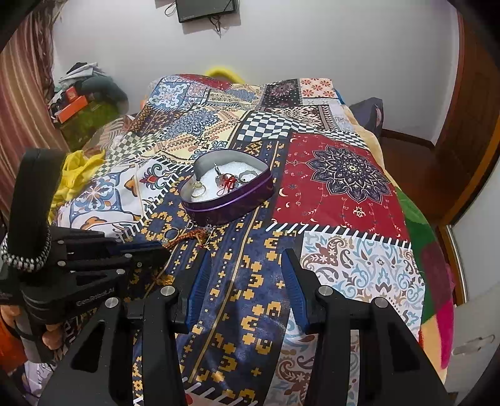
Estimate how far from the lens the purple heart-shaped box at column 221, row 210 is.

~18.9 cm

I'd like to know the width of the purple heart-shaped box at column 221, row 210.

~10.0 cm

Which has more distance from the camera: the patchwork bedspread at column 351, row 227 or the yellow cloth at column 84, row 166?

the yellow cloth

distance the patchwork bedspread at column 351, row 227 and the yellow cloth at column 84, row 166

~70.4 cm

